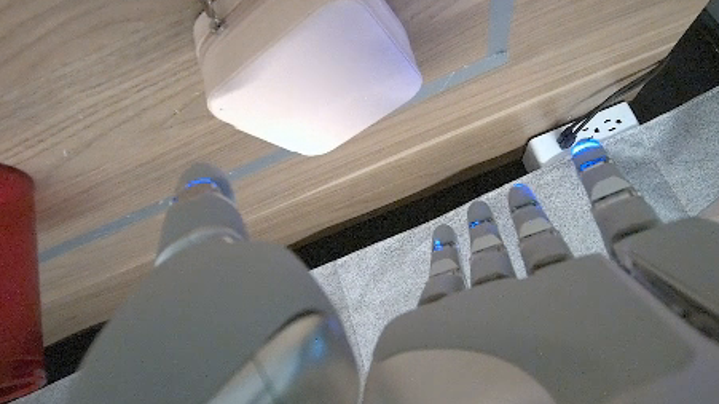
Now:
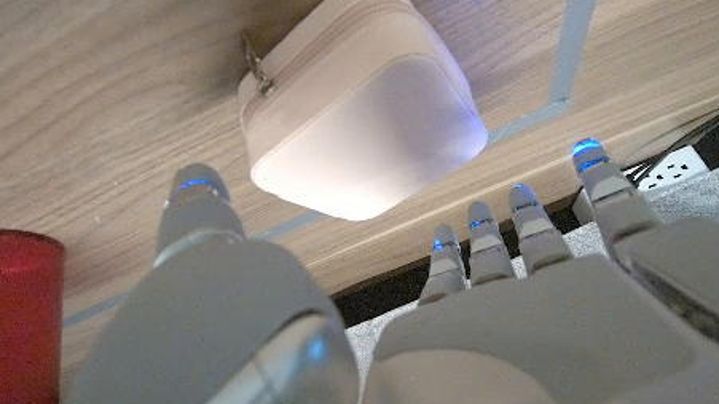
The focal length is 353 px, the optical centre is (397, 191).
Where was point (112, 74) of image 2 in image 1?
[73, 8]
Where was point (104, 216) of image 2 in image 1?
[71, 149]
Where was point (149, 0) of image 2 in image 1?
out of view
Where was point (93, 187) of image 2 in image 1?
[59, 120]
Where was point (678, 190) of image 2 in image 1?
[611, 142]
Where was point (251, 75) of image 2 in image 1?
[204, 15]
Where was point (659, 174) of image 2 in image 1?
[596, 128]
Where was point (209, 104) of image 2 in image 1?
[167, 42]
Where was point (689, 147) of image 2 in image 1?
[624, 104]
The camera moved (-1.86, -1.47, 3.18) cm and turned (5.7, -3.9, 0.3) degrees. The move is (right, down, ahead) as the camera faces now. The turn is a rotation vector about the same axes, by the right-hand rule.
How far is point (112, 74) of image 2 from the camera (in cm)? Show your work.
Same point in image 1: (73, 8)
Lens distortion: small, but non-square pixels can throw off triangulation
Estimated depth ≈ 15.2 cm
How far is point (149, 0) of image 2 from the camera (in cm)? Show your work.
Same point in image 1: out of view, so can't triangulate
Estimated depth ≈ 13.3 cm
